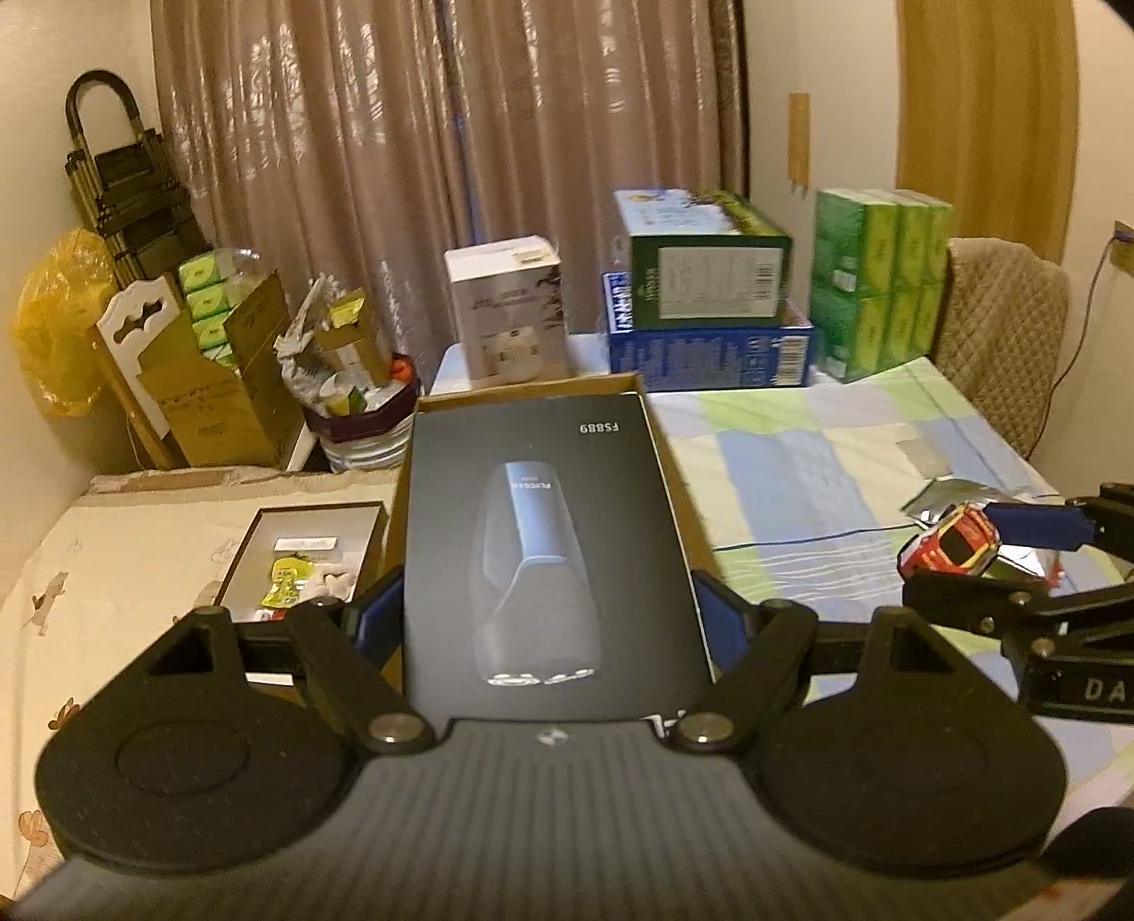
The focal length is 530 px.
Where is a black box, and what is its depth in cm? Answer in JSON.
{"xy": [549, 593], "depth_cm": 12.9}
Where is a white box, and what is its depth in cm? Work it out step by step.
Pixel: (505, 285)
Opposite edges: (457, 321), (561, 304)
Size in the image = sqrt((561 - 457)**2 + (321 - 304)**2) = 105 px
Real size ~ 13.1 cm
Depth = focal length * real size / size in the image = 530 * 13.1 / 105 = 66.1 cm
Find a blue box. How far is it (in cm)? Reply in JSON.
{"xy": [722, 356], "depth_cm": 65.3}
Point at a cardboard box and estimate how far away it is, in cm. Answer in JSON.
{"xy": [706, 260], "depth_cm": 57.7}
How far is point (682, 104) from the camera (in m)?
1.254
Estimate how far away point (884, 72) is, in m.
0.573
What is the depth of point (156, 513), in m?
1.003
